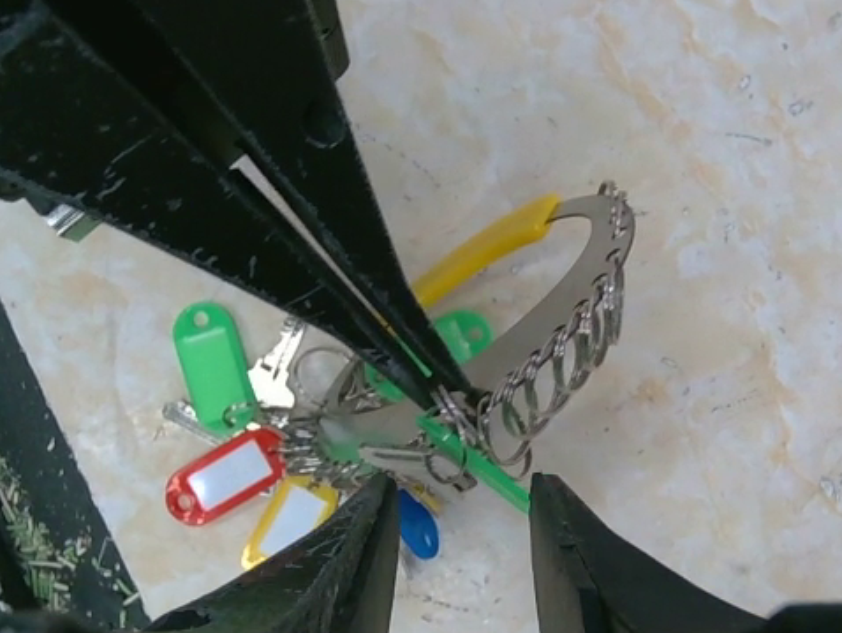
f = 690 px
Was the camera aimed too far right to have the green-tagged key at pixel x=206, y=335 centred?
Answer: yes
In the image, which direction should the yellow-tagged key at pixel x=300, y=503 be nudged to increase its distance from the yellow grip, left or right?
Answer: left
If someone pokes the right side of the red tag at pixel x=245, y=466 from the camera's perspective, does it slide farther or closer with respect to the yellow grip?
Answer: farther
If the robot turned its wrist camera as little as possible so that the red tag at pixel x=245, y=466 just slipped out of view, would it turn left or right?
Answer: right
